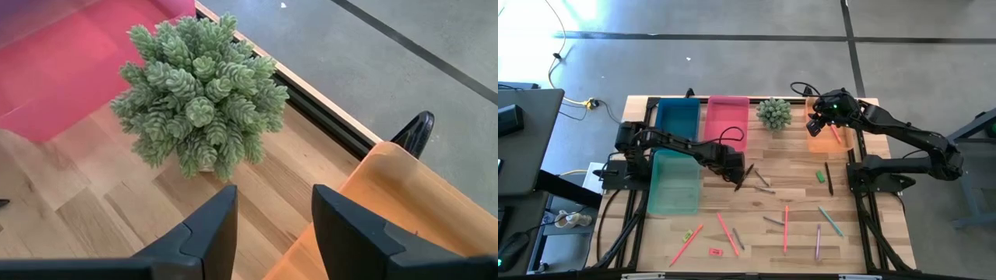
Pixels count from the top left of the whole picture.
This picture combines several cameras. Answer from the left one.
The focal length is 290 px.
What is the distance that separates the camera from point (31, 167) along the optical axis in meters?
0.323

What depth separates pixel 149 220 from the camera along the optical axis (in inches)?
11.91

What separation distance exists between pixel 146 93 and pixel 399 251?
0.213 m

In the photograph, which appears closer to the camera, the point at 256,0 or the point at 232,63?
the point at 232,63

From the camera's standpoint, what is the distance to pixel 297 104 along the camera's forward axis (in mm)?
371

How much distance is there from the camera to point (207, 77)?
229 mm

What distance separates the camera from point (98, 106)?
359 mm

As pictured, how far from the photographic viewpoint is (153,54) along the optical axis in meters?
0.250

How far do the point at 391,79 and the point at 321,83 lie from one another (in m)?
0.382

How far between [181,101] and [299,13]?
67.19 inches

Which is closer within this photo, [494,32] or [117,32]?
[117,32]

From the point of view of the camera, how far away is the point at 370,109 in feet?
4.685

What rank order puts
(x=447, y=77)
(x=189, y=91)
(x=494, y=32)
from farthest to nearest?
(x=494, y=32) > (x=447, y=77) > (x=189, y=91)

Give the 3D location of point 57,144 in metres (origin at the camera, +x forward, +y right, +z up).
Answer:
(0.338, -0.222, -0.006)

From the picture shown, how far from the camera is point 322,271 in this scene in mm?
285

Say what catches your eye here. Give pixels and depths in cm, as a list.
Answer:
- plant (197, 94): 22.5 cm

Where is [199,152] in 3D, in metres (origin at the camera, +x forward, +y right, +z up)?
(0.234, -0.040, -0.010)

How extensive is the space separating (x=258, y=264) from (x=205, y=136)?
14.3 cm
